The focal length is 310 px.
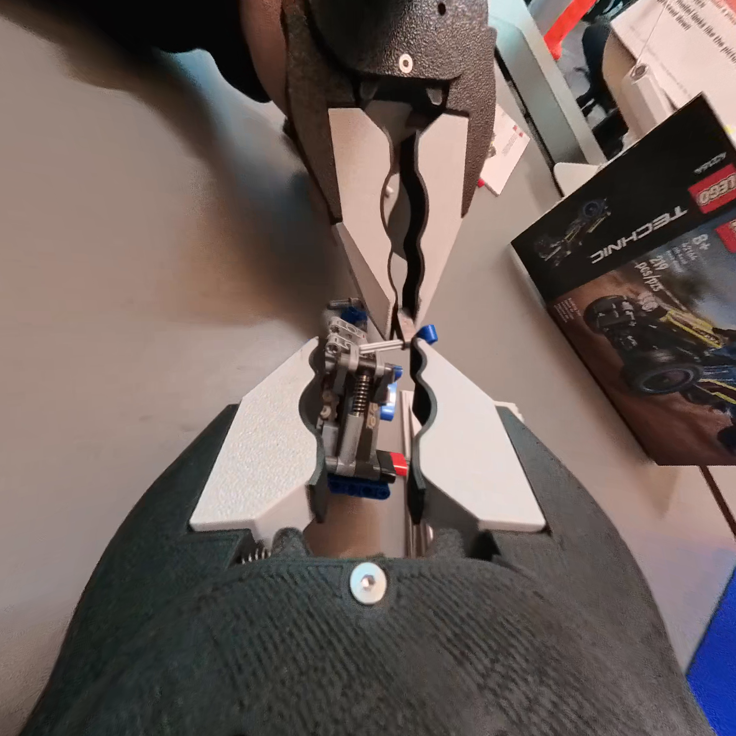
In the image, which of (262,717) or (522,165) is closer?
(262,717)

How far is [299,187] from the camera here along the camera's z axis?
216 mm

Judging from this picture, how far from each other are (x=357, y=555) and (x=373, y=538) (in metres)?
0.012

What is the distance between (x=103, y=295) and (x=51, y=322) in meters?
0.023

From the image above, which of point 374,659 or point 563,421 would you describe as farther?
point 563,421

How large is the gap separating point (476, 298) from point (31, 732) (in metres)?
0.281

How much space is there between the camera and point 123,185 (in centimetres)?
16.7

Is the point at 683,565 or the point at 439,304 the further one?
the point at 683,565

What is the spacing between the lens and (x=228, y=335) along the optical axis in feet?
0.553

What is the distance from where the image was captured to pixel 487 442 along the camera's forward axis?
80 millimetres

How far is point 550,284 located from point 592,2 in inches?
140.13

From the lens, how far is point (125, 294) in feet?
0.503

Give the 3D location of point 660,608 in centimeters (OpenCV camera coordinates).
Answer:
(23.5, 19.3, 24.9)

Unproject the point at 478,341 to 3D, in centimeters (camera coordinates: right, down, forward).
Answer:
(8.9, -2.1, 24.8)

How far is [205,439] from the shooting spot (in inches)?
3.16

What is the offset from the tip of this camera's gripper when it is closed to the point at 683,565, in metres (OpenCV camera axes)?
(0.281, 0.191, 0.123)

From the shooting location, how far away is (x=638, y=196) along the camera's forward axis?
8.51 inches

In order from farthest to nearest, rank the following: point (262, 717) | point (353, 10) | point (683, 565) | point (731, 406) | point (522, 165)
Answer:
1. point (522, 165)
2. point (683, 565)
3. point (731, 406)
4. point (353, 10)
5. point (262, 717)

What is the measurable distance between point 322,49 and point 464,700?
17.9 centimetres

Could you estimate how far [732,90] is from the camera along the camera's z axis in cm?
25.3

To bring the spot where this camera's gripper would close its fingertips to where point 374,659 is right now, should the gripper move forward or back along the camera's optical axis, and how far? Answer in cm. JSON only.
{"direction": "back", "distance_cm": 11.1}

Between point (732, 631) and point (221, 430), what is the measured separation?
0.428m

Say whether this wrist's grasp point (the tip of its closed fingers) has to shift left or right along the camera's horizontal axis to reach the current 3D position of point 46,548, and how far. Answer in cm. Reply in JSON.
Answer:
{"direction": "left", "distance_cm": 12.3}

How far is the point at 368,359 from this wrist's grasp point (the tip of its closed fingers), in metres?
0.018

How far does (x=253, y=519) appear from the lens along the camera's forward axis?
0.062 m

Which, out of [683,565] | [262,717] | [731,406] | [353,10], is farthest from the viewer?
[683,565]

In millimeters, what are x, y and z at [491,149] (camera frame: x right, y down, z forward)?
(134, -238, 335)
